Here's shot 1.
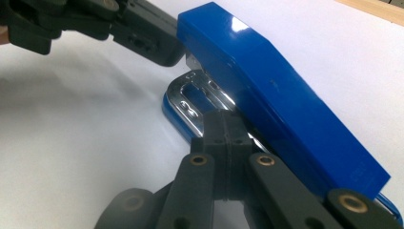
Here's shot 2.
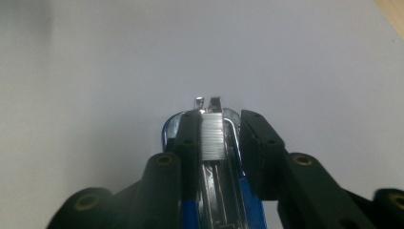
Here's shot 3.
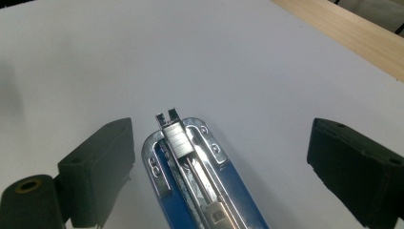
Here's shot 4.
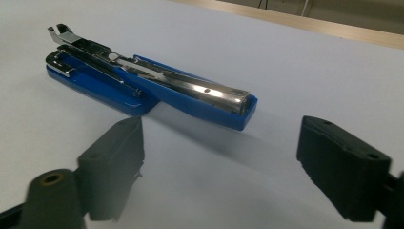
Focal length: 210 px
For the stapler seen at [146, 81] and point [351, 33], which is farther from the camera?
point [351, 33]
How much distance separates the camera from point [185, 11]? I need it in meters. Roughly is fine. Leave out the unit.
0.32
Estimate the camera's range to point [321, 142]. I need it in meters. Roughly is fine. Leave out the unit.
0.08
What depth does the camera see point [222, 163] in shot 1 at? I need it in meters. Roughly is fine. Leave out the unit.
0.07
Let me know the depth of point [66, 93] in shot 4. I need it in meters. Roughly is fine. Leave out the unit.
0.19
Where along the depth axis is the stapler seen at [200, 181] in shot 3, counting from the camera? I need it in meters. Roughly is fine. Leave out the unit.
0.12
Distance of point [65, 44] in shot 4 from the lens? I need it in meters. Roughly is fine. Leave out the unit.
0.20
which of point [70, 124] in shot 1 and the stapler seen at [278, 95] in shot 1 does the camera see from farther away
point [70, 124] in shot 1
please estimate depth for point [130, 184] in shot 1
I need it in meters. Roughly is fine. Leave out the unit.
0.11
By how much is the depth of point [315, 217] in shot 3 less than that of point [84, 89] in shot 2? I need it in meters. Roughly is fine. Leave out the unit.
0.02
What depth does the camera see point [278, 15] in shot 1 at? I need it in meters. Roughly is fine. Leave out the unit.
0.21
